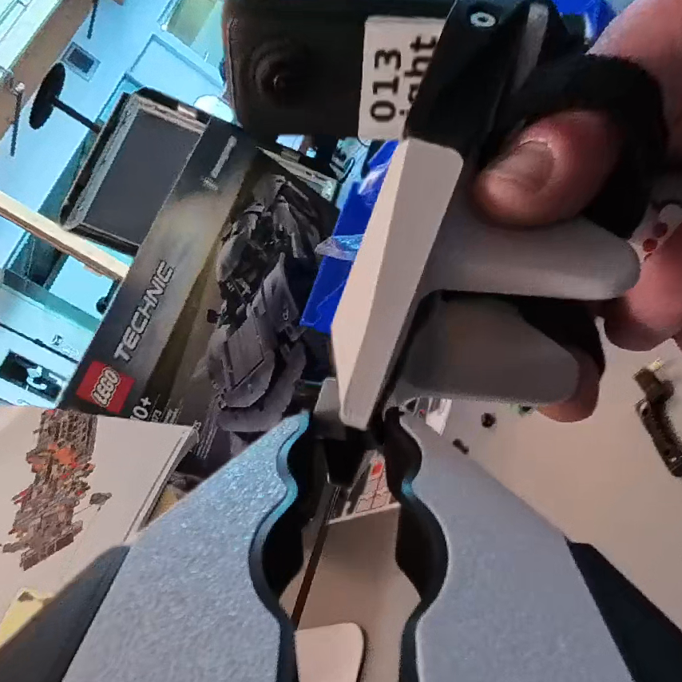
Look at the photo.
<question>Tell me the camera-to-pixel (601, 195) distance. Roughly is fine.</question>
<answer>16 centimetres</answer>
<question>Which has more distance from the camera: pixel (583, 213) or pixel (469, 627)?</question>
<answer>pixel (583, 213)</answer>
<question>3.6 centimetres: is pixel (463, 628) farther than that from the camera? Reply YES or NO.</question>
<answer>YES</answer>
